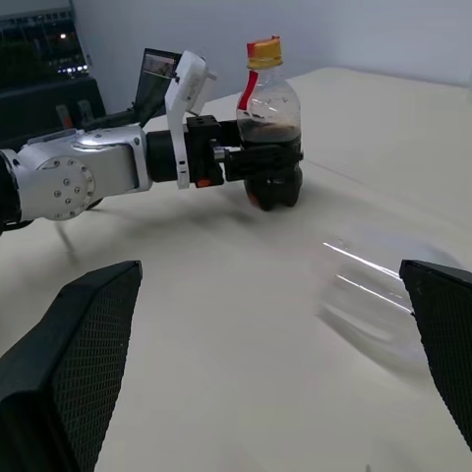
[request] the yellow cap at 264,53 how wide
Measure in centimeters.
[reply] 2.9 cm.
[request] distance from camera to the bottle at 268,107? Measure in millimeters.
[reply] 359 mm.
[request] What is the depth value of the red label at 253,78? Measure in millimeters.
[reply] 357 mm.
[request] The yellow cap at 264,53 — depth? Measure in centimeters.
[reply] 34.0 cm.
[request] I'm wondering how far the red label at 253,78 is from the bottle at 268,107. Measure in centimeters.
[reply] 3.0 cm.
